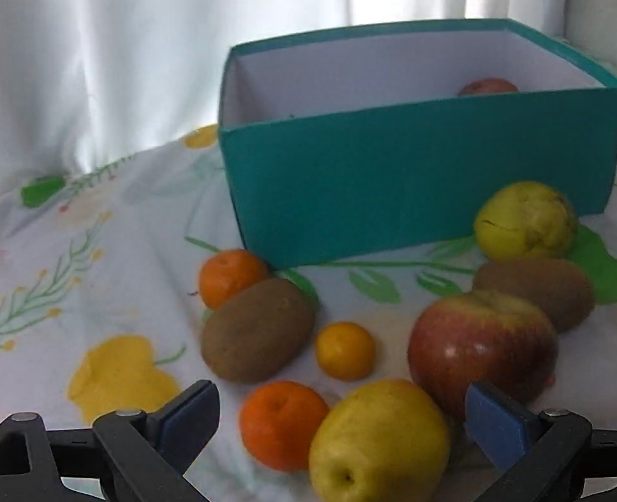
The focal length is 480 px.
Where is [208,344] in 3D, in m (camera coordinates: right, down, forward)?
(-0.053, 0.049, 0.244)

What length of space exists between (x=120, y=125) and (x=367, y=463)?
0.447m

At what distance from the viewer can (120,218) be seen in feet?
1.287

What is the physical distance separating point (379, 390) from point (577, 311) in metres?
0.134

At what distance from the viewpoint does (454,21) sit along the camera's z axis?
0.418 m

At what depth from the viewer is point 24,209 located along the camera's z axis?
43.7 cm

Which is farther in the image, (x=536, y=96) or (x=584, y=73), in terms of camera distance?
(x=584, y=73)

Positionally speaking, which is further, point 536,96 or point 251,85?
point 251,85

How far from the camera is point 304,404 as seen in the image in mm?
204

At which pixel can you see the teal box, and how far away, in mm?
(422, 182), 292 mm

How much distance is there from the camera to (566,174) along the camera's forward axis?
299mm

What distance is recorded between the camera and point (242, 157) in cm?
27.0

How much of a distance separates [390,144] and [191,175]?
23.8 cm

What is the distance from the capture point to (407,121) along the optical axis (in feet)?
0.864

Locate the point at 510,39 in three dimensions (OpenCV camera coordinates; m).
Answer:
(0.202, -0.219, 0.422)

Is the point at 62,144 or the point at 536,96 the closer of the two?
the point at 536,96

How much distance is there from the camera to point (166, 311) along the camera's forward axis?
0.306 meters

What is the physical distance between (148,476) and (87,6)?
0.450 metres
